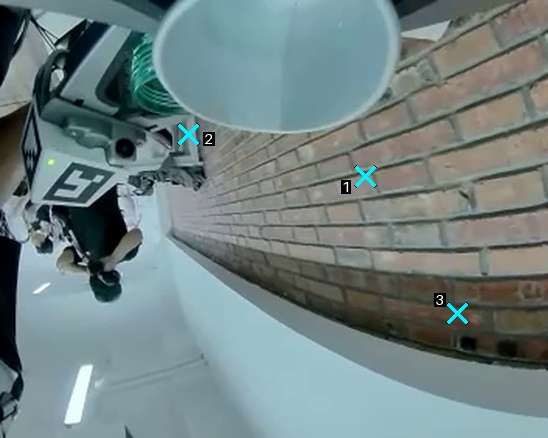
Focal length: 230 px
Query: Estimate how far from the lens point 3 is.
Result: 0.392 m
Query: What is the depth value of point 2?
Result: 1.575 m
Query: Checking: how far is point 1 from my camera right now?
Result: 0.500 m
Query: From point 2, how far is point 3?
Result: 1.730 m
